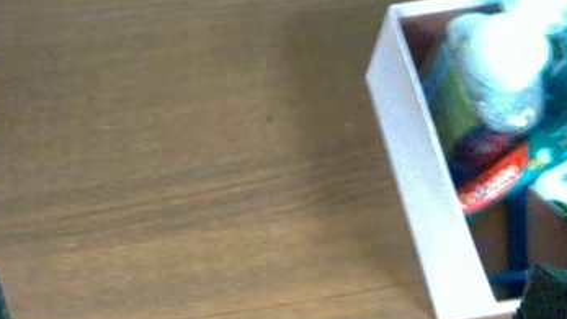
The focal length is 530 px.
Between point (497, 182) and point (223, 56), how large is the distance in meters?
0.227

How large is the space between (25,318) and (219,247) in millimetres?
134

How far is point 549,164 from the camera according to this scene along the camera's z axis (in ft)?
1.200

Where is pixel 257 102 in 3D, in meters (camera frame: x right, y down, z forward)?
(-0.021, -0.045, 0.414)

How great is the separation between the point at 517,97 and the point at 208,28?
0.251 m

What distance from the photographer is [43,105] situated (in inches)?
16.06

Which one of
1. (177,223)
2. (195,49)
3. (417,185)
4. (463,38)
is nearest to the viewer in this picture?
(463,38)

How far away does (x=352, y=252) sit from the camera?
37.4 cm

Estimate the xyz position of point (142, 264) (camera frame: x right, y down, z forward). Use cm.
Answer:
(-9.6, 7.0, 36.7)

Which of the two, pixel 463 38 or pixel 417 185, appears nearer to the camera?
pixel 463 38

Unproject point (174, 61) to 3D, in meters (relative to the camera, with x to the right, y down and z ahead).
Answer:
(-0.090, -0.080, 0.426)

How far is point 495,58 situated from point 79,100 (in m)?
0.302

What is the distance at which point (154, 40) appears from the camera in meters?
0.433

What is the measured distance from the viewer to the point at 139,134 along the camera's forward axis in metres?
0.401

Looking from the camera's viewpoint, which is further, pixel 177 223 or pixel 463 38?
pixel 177 223

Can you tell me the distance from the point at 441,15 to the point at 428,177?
115 millimetres

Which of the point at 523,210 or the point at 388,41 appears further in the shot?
the point at 523,210

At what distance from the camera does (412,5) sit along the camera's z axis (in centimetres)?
34.1

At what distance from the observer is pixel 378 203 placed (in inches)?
15.26

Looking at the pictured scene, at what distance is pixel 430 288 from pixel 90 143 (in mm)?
264

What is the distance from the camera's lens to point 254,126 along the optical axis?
406 mm

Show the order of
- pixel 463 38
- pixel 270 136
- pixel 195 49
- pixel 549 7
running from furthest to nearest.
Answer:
pixel 195 49
pixel 270 136
pixel 463 38
pixel 549 7

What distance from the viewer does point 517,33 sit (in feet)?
0.897
